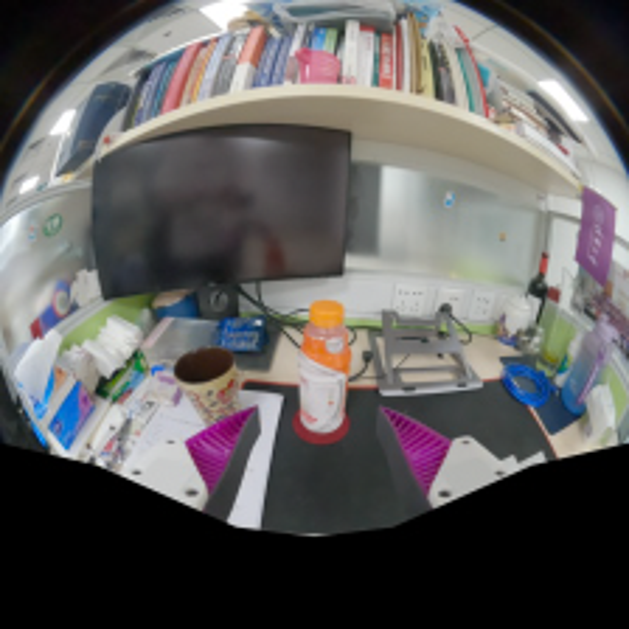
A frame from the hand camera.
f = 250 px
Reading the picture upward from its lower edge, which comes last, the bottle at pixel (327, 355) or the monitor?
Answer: The monitor
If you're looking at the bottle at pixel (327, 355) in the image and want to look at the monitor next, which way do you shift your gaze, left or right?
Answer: Left
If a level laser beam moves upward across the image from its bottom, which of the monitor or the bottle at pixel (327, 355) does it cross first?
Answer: The bottle
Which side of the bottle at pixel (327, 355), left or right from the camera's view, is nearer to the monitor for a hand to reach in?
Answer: Left
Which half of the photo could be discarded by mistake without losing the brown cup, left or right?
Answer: Right
